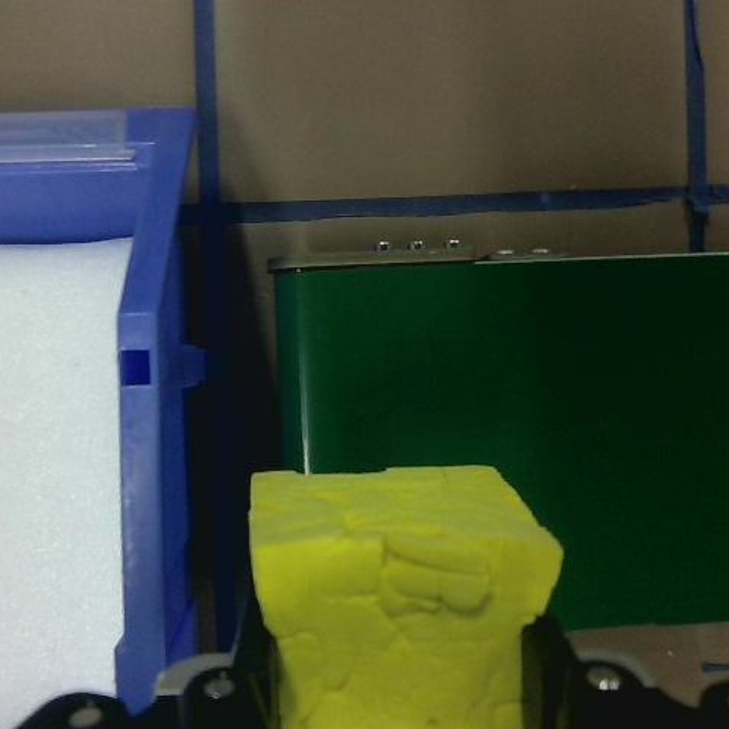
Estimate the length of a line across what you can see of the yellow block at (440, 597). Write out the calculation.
Physical size ≈ 5.6 cm
Opposite edges: (258, 597), (549, 597)
Size in pixels = 549 − 258 = 291 px
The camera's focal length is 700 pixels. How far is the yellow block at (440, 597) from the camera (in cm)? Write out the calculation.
Depth = focal length × physical size ÷ size in pixels = 700 × 5.6 ÷ 291 = 13.5 cm
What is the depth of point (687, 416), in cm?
27.5
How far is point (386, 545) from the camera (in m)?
0.134
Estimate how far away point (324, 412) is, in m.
0.266
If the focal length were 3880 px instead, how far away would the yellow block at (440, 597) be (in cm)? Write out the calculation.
Depth = focal length × physical size ÷ size in pixels = 3880 × 5.6 ÷ 291 = 74.7 cm
